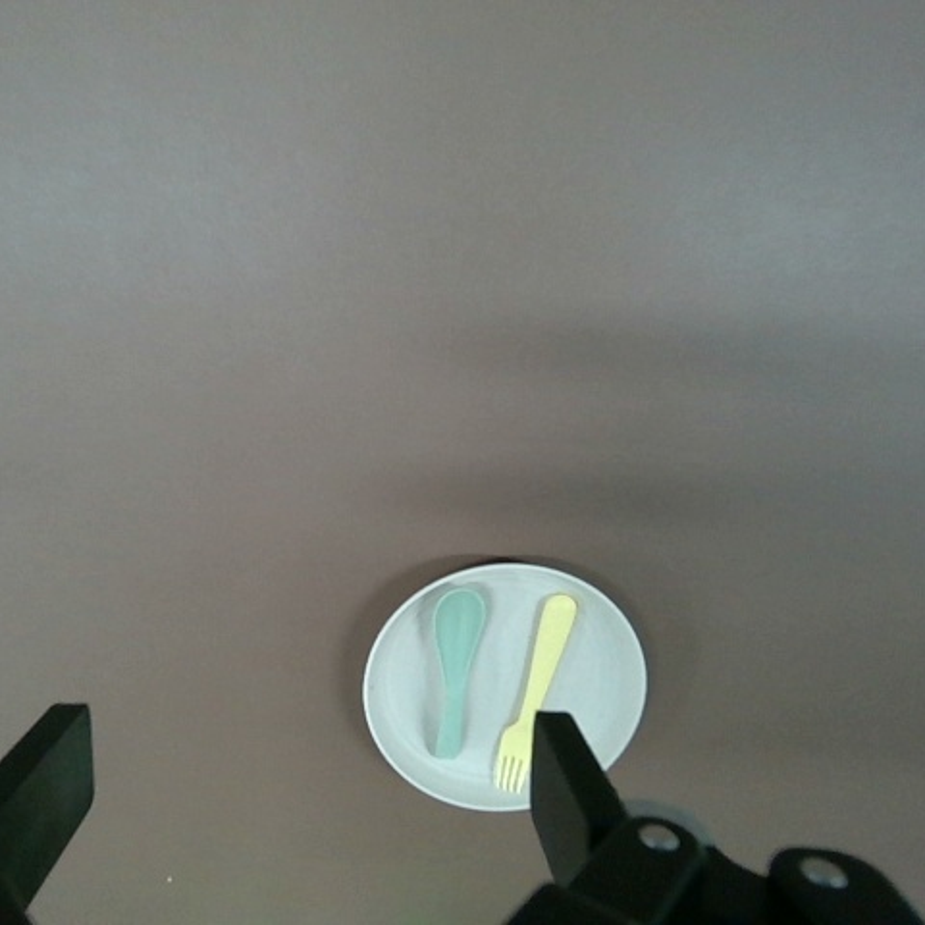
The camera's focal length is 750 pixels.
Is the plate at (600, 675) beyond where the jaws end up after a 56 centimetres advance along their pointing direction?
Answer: No.
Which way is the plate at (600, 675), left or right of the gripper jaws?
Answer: Right.
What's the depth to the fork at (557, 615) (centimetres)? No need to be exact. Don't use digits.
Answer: Fifty-two centimetres.
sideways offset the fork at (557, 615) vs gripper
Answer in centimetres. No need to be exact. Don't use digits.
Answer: Right fifteen centimetres.
